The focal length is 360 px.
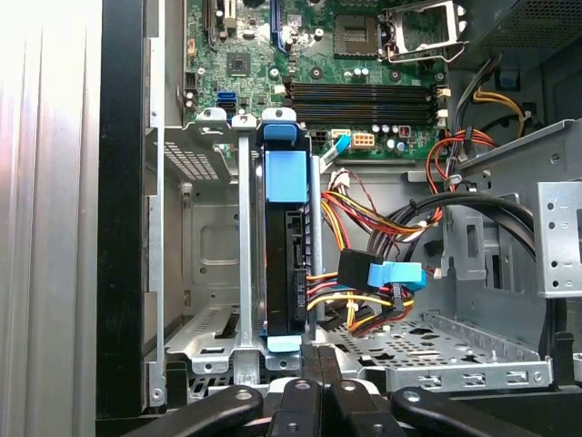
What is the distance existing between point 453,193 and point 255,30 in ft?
0.76

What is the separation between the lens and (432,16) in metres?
0.34

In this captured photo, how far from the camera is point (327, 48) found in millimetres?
339

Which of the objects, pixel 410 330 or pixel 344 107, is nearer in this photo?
pixel 410 330

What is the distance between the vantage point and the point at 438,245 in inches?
13.42

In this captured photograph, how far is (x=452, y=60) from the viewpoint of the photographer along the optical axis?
0.33 metres

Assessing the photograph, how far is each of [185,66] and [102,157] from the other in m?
0.20

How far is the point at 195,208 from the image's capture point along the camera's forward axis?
0.33 meters

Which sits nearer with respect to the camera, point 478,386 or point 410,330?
point 478,386

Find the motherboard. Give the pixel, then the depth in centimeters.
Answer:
(310, 55), 33.7 centimeters

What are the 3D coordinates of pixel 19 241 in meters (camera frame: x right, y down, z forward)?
(-0.246, 0.017, 0.323)

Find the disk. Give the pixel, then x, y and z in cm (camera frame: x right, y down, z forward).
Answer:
[285, 265], at (-0.3, 2.2, 18.4)

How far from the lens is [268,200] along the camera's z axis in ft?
0.60

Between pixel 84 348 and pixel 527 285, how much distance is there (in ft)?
1.19

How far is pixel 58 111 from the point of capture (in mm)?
334

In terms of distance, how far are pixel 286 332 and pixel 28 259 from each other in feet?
0.90

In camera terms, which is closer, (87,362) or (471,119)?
(87,362)

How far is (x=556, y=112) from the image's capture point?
1.138 ft

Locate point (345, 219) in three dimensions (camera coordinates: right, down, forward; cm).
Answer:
(5.1, -0.3, 34.0)
